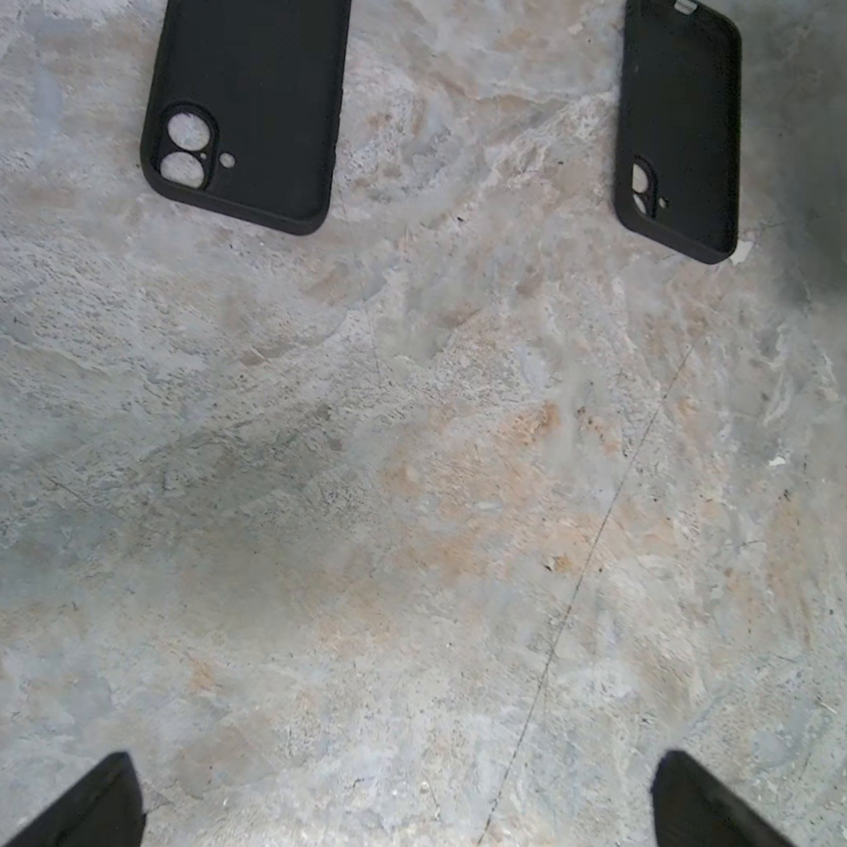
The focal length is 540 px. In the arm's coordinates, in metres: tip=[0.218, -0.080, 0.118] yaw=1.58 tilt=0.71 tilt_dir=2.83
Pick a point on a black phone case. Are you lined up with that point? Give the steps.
Black phone case: pixel (252, 42)
Going straight down, the gripper lands at: (307, 678)
Gap right in the image ≈ -0.031 m
Gap up in the image ≈ 0.248 m
Image right, in the arm's axes = (cos(yaw), sin(yaw)) = (cos(1.58), sin(1.58)) = (-0.009, 1.000)
Image up, in the arm's axes = (-sin(yaw), cos(yaw)) = (-1.000, -0.009)
Move = gap right * image right + gap up * image up = -0.031 * (-0.009, 1.000) + 0.248 * (-1.000, -0.009) = (-0.248, -0.033) m
New position = tip + move = (0.218, -0.080) + (-0.248, -0.033) = (-0.030, -0.113) m
Distance to move = sqrt((-0.248)^2 + (-0.033)^2) = 0.250 m
Lined up (within 0.02 m)? 0.250 >= 0.02, so no
